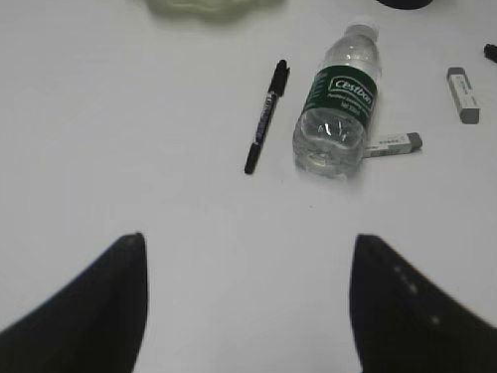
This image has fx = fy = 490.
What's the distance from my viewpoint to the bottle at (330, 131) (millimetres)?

388 mm

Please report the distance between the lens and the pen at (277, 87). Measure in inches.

18.7 in

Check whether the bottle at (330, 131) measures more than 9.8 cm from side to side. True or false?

false

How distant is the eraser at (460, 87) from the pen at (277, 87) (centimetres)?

17.4 cm

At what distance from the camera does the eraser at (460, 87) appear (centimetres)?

47.0 cm

